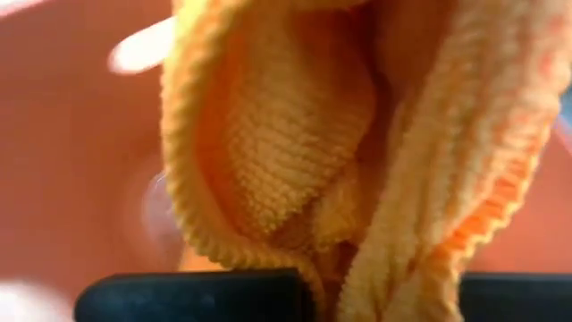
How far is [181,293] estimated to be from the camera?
3.5cm

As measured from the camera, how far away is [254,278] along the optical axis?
0.118 ft

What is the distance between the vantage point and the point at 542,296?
36mm

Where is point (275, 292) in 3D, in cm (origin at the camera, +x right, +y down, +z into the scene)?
(-0.1, 1.6, 3.5)

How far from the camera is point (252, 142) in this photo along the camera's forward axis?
78 mm

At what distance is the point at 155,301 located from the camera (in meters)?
0.04

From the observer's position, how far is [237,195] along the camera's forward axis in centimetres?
7.9

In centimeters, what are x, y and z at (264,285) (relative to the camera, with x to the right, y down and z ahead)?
(-0.3, 1.5, 3.5)

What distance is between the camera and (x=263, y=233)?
8.0 cm

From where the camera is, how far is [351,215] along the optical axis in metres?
0.08
